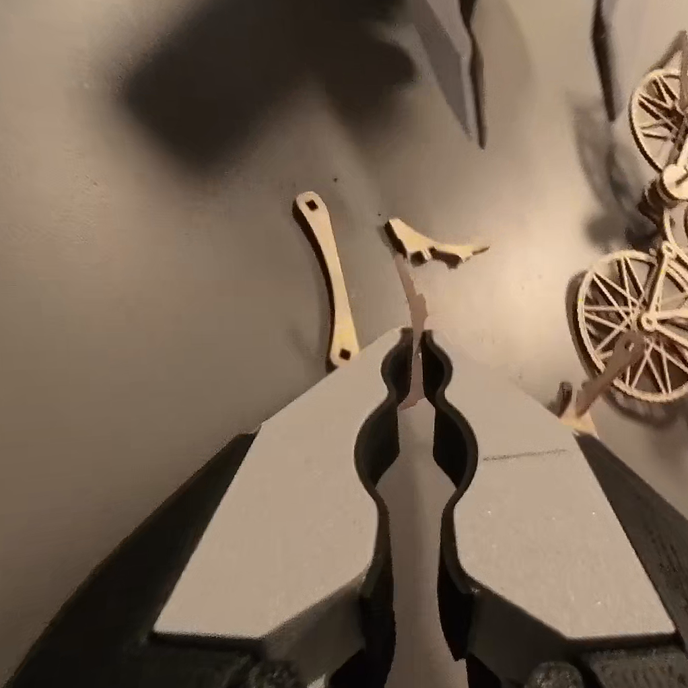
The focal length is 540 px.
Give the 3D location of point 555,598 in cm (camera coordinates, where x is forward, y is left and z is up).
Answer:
(6.3, -2.7, -3.2)

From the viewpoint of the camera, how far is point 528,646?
61mm

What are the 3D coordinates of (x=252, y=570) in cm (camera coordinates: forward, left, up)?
(7.3, 1.2, -3.1)

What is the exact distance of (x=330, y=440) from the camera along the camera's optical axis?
0.10 metres

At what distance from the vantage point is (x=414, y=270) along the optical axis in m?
0.18

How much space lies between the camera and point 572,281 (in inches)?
8.67

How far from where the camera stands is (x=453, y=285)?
0.19 metres

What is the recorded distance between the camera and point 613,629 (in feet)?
0.19

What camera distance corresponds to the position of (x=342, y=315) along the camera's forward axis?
0.530 feet

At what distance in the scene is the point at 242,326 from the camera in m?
0.15

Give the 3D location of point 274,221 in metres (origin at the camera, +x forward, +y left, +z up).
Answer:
(0.167, 0.019, 0.034)

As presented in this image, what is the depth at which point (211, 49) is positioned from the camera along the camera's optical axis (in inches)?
7.06
